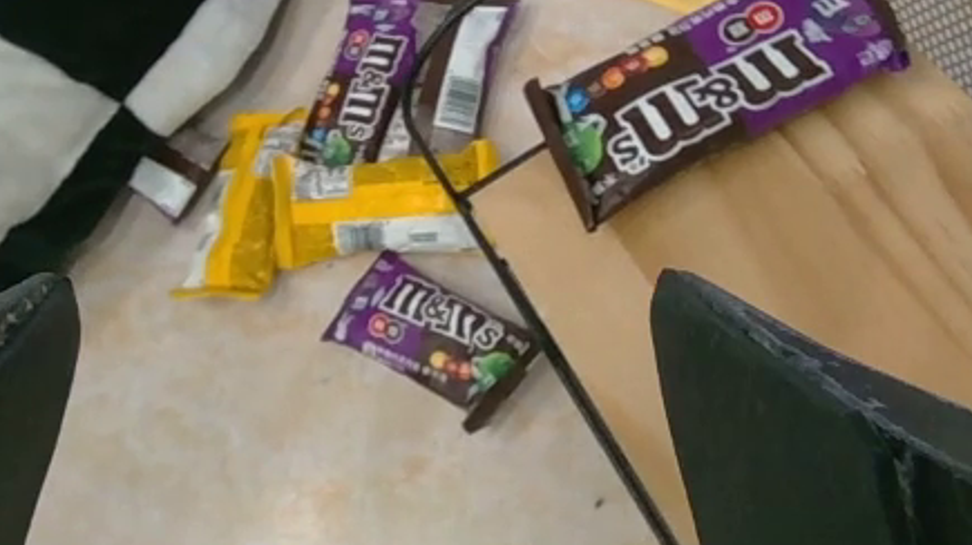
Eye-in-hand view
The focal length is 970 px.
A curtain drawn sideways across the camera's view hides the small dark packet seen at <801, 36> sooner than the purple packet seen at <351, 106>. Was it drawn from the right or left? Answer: right
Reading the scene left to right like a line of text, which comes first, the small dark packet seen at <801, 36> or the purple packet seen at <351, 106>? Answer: the purple packet
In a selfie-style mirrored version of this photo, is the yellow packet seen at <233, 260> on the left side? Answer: no
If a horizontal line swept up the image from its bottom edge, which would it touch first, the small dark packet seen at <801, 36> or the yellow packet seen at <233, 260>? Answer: the yellow packet
